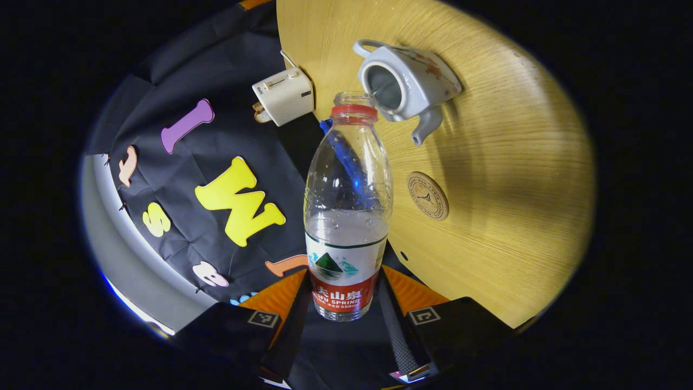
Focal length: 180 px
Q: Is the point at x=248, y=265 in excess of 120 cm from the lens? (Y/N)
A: N
